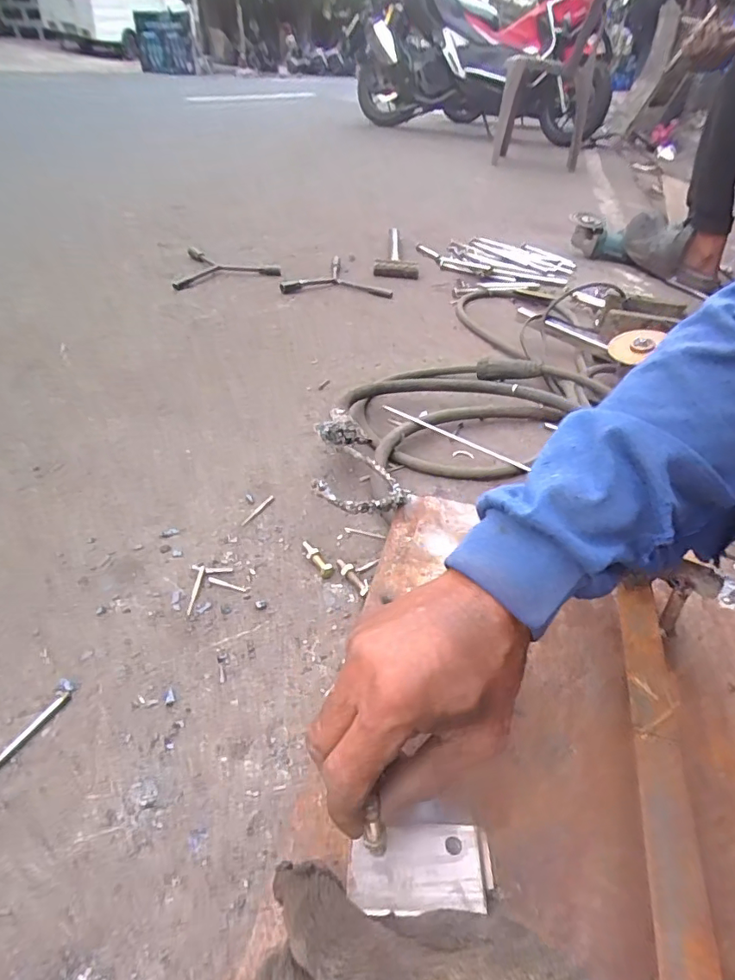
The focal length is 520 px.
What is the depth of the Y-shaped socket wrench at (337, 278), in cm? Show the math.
Edge pixels: (279, 287), (392, 291)
Real size parallel to the image plane ≈ 23.5 cm
Apparent size = sqrt((392 - 279)^2 + (291 - 287)^2) = 113 px
Depth = focal length * real size / apparent size = 520 * 23.5 / 113 = 108.1 cm
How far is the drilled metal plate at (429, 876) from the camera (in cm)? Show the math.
Edge pixels: (346, 874), (492, 869)
Real size parallel to the image plane ≈ 7.3 cm
Apparent size = sqrt((492 - 346)^2 + (874 - 869)^2) = 146 px
Depth = focal length * real size / apparent size = 520 * 7.3 / 146 = 26.0 cm
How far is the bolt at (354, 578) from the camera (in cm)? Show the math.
Edge pixels: (337, 559), (366, 595)
Real size parallel to the image plane ≈ 4.0 cm
Apparent size = sqrt((366 - 337)^2 + (595 - 559)^2) = 46 px
Depth = focal length * real size / apparent size = 520 * 4.0 / 46 = 45.2 cm
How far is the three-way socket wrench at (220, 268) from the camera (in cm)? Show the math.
Edge pixels: (171, 283), (281, 269)
Real size parallel to the image plane ≈ 23.0 cm
Apparent size = sqrt((281 - 171)^2 + (283 - 269)^2) = 111 px
Depth = focal length * real size / apparent size = 520 * 23.0 / 111 = 107.7 cm
